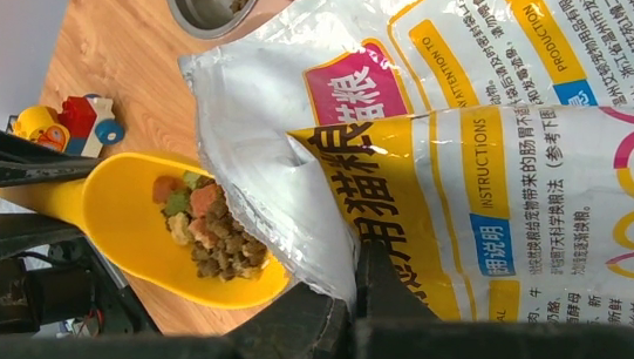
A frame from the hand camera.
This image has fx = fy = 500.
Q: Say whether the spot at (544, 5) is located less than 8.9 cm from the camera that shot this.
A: No
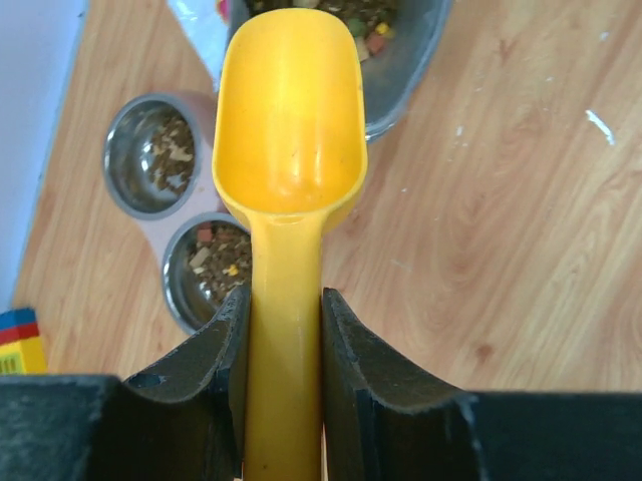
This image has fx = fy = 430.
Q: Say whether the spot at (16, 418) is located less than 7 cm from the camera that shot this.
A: Yes
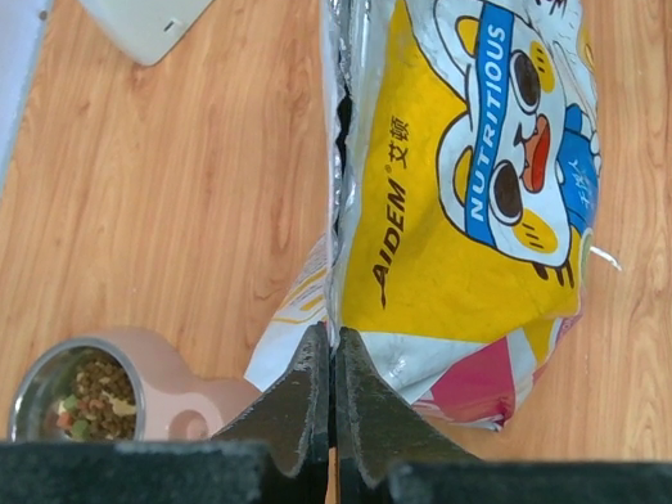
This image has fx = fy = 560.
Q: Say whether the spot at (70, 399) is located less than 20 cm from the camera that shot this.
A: No
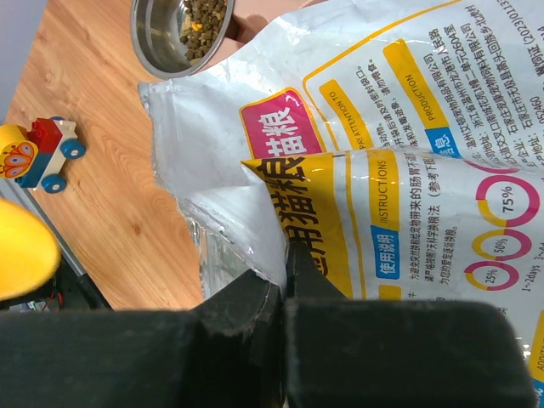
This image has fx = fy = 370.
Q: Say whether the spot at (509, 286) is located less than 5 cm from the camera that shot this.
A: No
